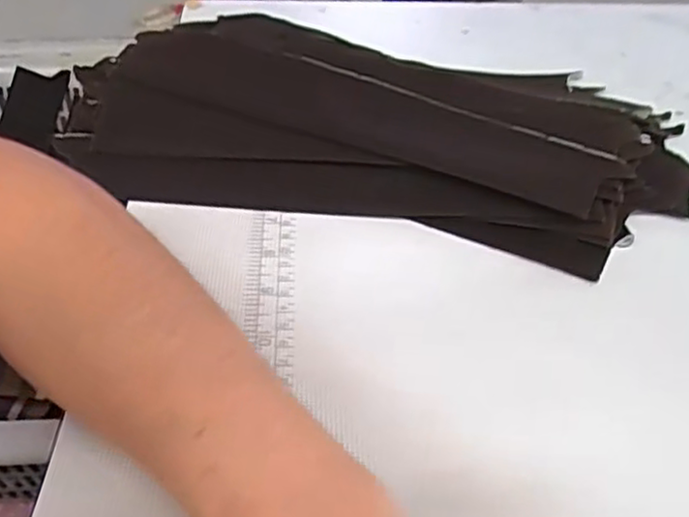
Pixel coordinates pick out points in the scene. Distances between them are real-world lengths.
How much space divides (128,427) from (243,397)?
4.2 centimetres

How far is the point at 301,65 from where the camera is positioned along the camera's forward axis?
402 mm

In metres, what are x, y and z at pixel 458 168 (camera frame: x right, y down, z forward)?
(0.059, -0.046, 0.356)

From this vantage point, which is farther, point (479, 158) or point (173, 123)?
point (173, 123)

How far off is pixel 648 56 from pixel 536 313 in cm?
30.2

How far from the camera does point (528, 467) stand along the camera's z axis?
255 mm

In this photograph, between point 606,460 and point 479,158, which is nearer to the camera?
point 606,460

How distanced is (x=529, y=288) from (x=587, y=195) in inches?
2.50

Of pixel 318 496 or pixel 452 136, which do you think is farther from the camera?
pixel 452 136

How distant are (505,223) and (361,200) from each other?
0.074m

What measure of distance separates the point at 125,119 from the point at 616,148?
0.277m

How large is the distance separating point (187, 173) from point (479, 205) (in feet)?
0.512

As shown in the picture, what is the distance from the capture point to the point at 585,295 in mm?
320

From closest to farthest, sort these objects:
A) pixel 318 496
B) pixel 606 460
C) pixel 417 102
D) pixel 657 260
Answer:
pixel 318 496 < pixel 606 460 < pixel 657 260 < pixel 417 102

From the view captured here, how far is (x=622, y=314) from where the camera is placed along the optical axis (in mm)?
315

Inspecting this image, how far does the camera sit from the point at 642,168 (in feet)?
1.219

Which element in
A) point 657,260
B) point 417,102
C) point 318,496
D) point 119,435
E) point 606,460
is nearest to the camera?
point 318,496

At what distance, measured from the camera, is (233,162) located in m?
0.375

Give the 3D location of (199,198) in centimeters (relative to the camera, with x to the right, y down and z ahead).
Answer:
(-7.6, -3.1, 36.0)

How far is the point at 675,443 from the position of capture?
268 millimetres

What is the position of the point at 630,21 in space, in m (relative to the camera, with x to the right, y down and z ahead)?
(0.218, -0.181, 0.523)

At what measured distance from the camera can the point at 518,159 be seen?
0.355 metres

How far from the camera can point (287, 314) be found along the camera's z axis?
307mm
